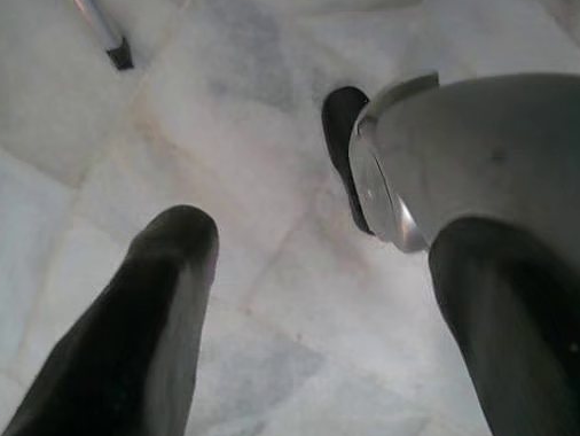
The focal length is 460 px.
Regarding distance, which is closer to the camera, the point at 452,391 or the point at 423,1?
the point at 423,1

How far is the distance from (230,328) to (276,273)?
0.098m

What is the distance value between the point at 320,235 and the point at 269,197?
8.2cm

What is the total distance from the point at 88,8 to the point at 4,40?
0.146 meters

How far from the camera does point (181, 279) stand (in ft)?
0.248

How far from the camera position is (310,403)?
0.638 meters

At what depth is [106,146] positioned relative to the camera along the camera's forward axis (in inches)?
23.17

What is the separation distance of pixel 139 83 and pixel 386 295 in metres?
0.418

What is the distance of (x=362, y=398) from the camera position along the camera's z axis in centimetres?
63.5

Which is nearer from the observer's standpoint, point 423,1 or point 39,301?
point 423,1

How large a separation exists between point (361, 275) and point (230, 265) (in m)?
0.172

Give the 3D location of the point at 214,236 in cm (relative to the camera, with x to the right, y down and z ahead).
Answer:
(-1.7, 0.4, 10.4)

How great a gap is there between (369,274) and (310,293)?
8.2 cm

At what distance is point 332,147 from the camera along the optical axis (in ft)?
1.875

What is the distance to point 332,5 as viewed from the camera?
0.556 meters

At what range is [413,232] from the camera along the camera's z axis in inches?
10.03

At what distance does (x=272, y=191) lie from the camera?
594mm

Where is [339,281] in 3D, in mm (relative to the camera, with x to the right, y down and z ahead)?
(65, 84, 610)

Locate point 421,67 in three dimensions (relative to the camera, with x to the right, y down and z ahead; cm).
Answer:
(16.2, -18.6, 56.7)

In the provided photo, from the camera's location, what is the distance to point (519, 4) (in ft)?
1.819
